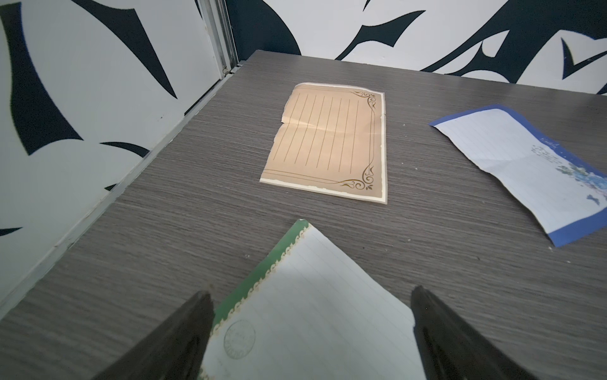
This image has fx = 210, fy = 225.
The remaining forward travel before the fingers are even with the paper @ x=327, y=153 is 16.2 cm.
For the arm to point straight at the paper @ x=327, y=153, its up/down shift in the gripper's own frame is 0.9 cm up.
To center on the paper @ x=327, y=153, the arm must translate right.
